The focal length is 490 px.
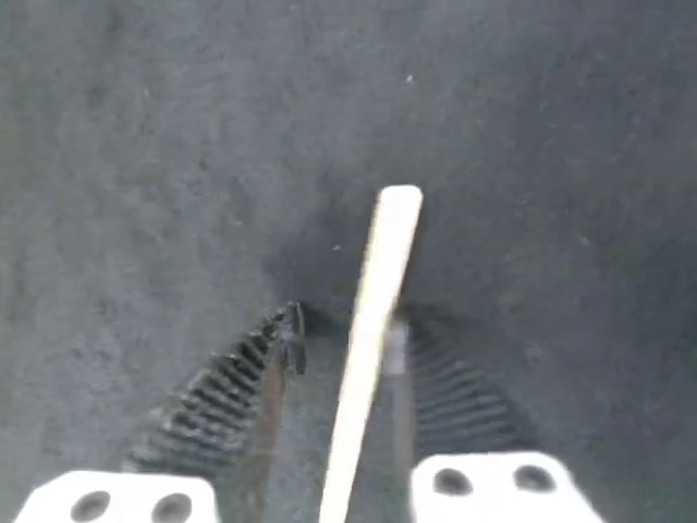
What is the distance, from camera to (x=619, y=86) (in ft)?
0.376

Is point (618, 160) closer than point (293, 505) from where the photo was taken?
Yes

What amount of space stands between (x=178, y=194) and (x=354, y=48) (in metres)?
0.056

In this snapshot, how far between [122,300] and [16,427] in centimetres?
5.9

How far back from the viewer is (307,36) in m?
0.112

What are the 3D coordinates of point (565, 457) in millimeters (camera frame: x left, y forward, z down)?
(-66, 146, 59)

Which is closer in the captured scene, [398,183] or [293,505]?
[398,183]

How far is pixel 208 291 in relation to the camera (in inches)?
5.19

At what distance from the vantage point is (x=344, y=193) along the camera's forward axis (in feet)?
0.408

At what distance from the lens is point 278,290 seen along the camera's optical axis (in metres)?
0.132

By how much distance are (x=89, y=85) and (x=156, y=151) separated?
0.021 m

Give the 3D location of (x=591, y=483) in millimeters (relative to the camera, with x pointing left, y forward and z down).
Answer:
(-74, 147, 68)

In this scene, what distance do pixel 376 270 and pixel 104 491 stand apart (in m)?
0.075

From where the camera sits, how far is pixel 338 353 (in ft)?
0.453

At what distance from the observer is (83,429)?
5.88 inches

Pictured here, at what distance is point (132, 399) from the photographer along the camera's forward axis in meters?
0.144

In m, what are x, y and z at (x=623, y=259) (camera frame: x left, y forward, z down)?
(-0.072, 0.127, 0.001)

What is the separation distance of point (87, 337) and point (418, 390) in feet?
0.310

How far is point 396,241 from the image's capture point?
0.124 m

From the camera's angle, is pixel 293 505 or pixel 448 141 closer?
pixel 448 141
